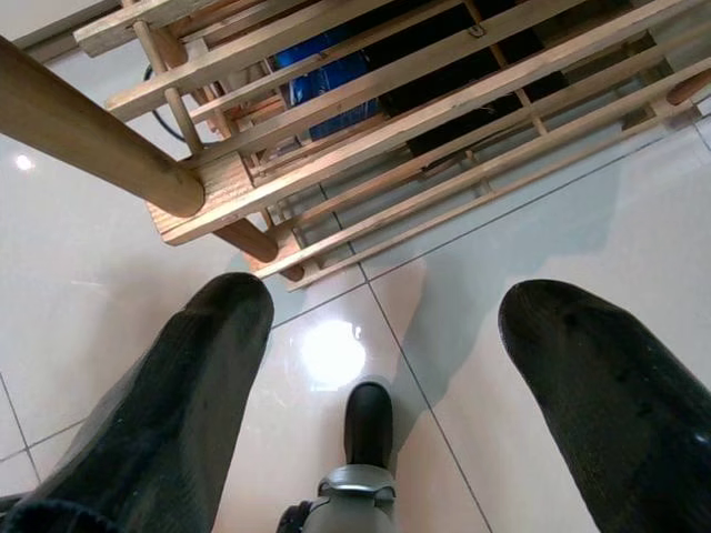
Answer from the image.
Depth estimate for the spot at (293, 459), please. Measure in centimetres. about 63.2 cm
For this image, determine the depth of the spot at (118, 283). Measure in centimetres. about 67.9 cm
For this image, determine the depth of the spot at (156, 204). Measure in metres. about 0.207 m
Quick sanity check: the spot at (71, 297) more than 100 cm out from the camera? no
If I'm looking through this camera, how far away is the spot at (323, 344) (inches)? about 26.0 in
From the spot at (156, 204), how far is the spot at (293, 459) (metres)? about 0.524 m
